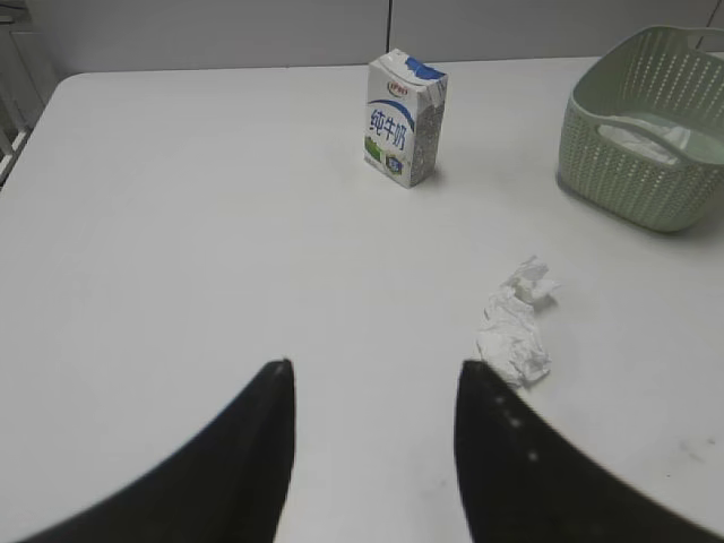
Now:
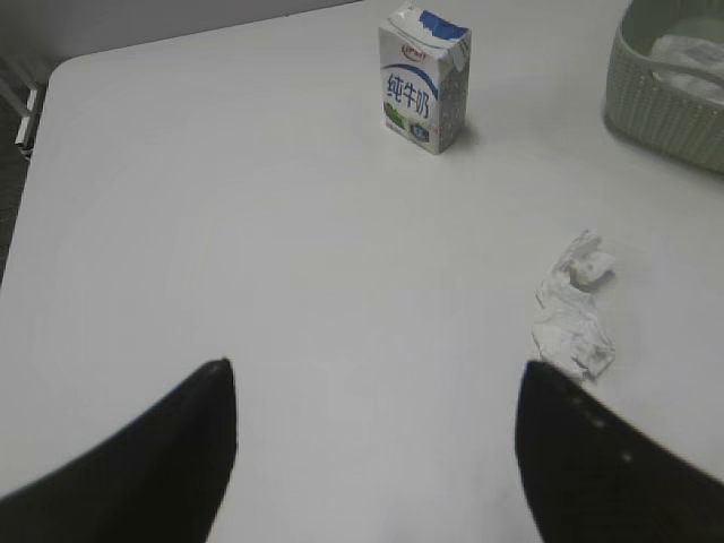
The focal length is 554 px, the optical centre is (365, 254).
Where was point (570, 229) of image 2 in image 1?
[520, 259]
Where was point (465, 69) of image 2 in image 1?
[440, 110]
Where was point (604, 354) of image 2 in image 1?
[540, 364]
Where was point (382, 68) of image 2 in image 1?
[368, 103]
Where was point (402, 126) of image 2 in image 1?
[379, 159]
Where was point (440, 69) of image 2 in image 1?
[419, 103]
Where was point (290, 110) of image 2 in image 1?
[278, 137]
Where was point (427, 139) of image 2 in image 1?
[400, 172]
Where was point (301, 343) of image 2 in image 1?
[258, 327]
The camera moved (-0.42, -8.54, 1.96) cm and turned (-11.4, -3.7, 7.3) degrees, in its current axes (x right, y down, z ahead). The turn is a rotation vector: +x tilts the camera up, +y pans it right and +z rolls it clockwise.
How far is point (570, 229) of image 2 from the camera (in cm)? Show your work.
In image 1: (520, 259)
Lens distortion: small
With the camera's turn undone = (520, 259) rotated by (11.4, 3.7, -7.3) degrees = (555, 123)
Shift in y = 123 - 229 = -106 px
Pixels from centre = 123 - 254 = -131 px
Depth = (focal length · move down - pixels from centre · move ahead) / shift = (554 · (-8.54) - (-131) · 1.96) / (-106) = (-4731.16 - (-256.76)) / (-106) = -4474.4 / (-106) = 42.2 cm
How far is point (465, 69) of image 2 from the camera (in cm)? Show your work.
In image 1: (440, 110)
Lens distortion: small
With the camera's turn undone = (440, 110) rotated by (11.4, 3.7, -7.3) degrees = (456, -30)
Shift in y = -30 - 69 = -99 px
Pixels from centre = -30 - 254 = -284 px
Depth = (focal length · move down - pixels from centre · move ahead) / shift = (554 · (-8.54) - (-284) · 1.96) / (-99) = (-4731.16 - (-556.64)) / (-99) = -4174.52 / (-99) = 42.2 cm
